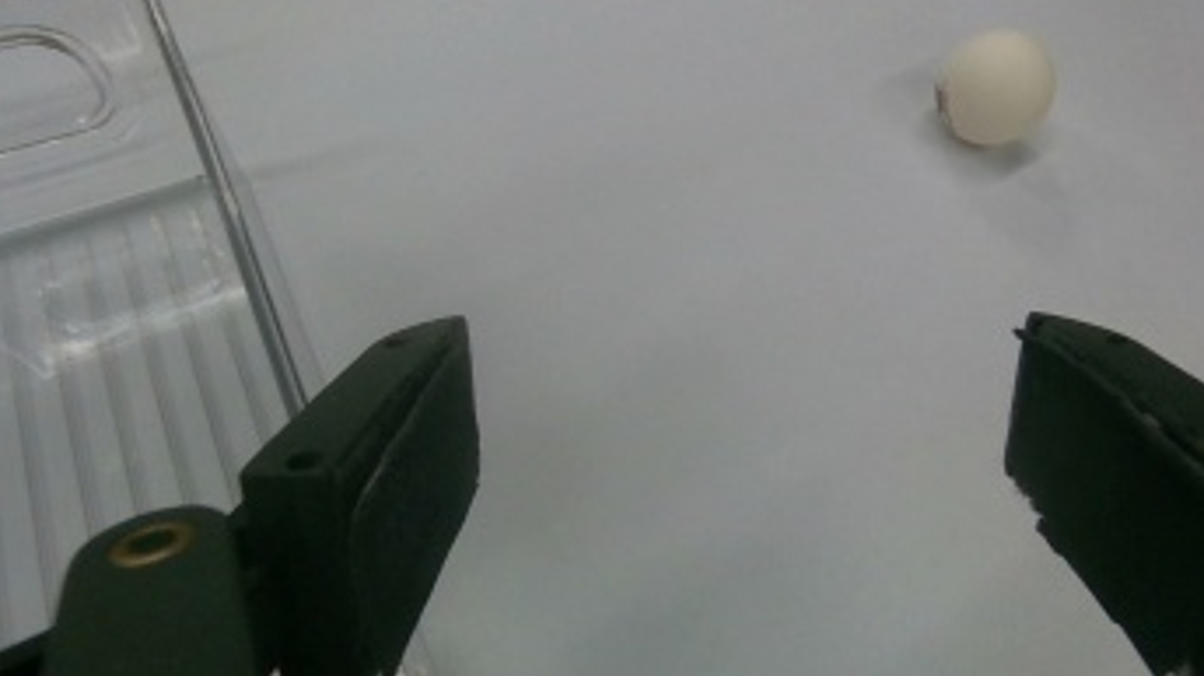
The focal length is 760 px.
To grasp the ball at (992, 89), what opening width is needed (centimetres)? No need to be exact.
4 centimetres
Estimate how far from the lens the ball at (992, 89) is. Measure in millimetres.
258 millimetres, roughly.
